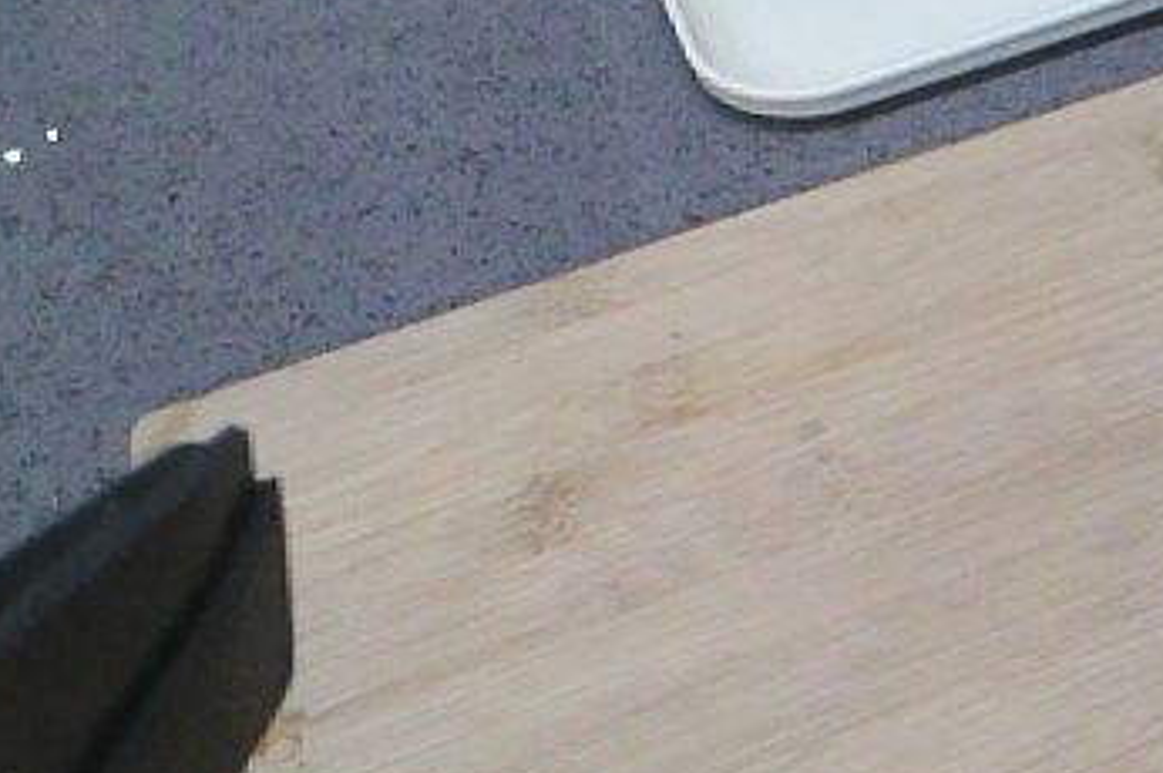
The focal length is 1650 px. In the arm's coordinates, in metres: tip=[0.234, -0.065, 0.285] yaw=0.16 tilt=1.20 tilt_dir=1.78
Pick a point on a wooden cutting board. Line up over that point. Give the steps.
Wooden cutting board: pixel (835, 596)
Spot straight below the gripper: below the image
Error right in the image ≈ -0.009 m
Error up in the image ≈ 0.106 m
Image right, in the arm's axes = (cos(yaw), sin(yaw)) = (cos(0.16), sin(0.16)) = (0.987, 0.159)
Image up, in the arm's axes = (-sin(yaw), cos(yaw)) = (-0.159, 0.987)
Move = error right × image right + error up × image up = -0.009 × (0.987, 0.159) + 0.106 × (-0.159, 0.987) = (-0.026, 0.103) m
New position = tip + move = (0.234, -0.065) + (-0.026, 0.103) = (0.208, 0.038) m
Length of the move = √((-0.026)² + 0.103²) = 0.106 m
Lined up before moving (within 0.02 m)? 0.106 ≥ 0.02, so no
